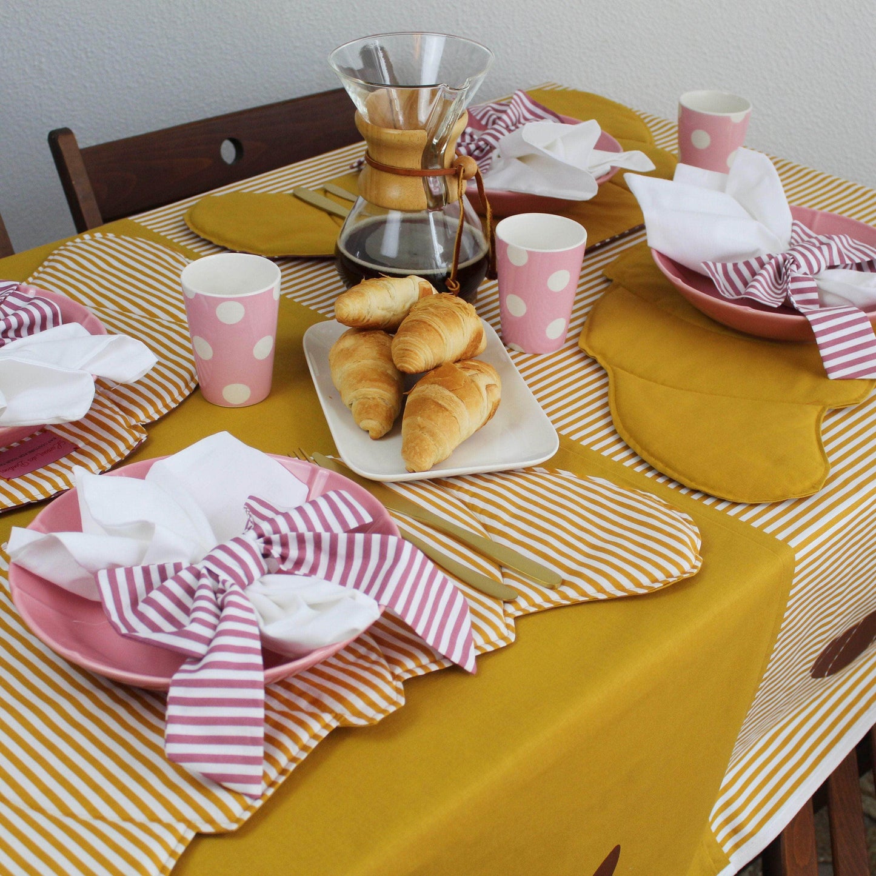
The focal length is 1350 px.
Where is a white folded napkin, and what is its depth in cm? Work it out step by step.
Position in the image: (189, 531)
Edge pixels: (13, 529), (376, 602)
Span in pixels = √((376 − 13)² + (602 − 529)²) = 370 px
Actual span ≈ 21.0 cm
Distance = focal length × actual span / span in pixels = 1350 × 21.0 / 370 = 76.6 cm
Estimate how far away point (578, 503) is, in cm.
89.2
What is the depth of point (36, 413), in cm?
88.9
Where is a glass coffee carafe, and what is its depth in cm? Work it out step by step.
Position in the image: (413, 159)
Edge pixels: (410, 33), (415, 273)
Span in pixels = √((415 − 410)² + (273 − 33)²) = 240 px
Actual span ≈ 18.6 cm
Distance = focal length × actual span / span in pixels = 1350 × 18.6 / 240 = 104.6 cm
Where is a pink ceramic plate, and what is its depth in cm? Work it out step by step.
Position in the image: (93, 625)
Edge pixels: (30, 627), (395, 527)
Span in pixels = √((395 − 30)² + (627 − 527)²) = 378 px
Actual span ≈ 21.3 cm
Distance = focal length × actual span / span in pixels = 1350 × 21.3 / 378 = 76.1 cm
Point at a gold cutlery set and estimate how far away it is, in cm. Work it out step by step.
Position in the image: (448, 530)
Edge pixels: (296, 451), (556, 585)
Span in pixels = √((556 − 296)² + (585 − 451)²) = 292 px
Actual span ≈ 18.3 cm
Distance = focal length × actual span / span in pixels = 1350 × 18.3 / 292 = 84.6 cm
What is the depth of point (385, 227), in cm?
105.8
